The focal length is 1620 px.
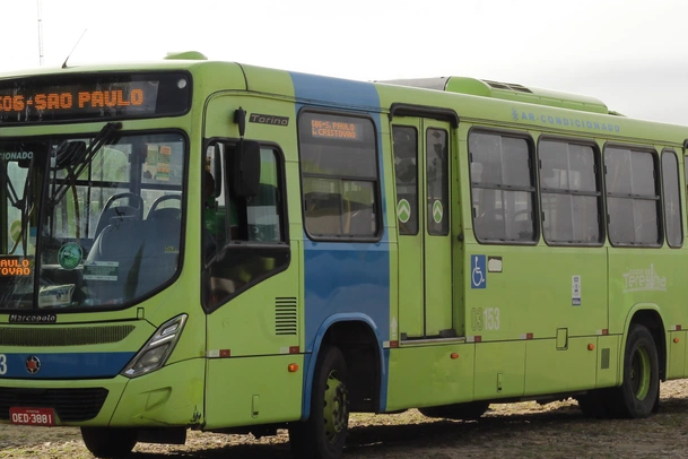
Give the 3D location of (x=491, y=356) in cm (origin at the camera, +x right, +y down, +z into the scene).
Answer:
(143, 123, 1560)

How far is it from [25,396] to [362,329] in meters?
3.13

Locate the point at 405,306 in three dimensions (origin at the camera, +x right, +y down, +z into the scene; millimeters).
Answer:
(543, 689, 14417)

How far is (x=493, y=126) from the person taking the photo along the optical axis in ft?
52.7

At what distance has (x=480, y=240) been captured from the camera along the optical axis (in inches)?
613

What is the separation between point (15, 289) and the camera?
12275mm

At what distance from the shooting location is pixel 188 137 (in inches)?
478

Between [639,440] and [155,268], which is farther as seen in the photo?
[639,440]

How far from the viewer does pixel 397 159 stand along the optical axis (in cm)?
1457

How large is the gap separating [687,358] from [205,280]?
904cm

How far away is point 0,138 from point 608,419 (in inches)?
338

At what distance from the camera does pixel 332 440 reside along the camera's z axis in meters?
13.5

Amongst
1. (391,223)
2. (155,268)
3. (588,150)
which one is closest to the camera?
(155,268)

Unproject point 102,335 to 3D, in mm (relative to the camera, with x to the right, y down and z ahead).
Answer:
(-1779, 777, 11892)

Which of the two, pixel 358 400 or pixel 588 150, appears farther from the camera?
pixel 588 150

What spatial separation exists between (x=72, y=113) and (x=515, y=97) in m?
6.44

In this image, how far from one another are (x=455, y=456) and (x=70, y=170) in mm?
4480

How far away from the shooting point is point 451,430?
56.5 feet

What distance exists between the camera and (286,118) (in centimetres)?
1318

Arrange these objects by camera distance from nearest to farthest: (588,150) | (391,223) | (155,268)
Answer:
(155,268), (391,223), (588,150)

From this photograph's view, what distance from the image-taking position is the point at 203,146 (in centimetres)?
1219

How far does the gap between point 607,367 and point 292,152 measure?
19.7 ft

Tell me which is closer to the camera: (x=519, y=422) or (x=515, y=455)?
(x=515, y=455)
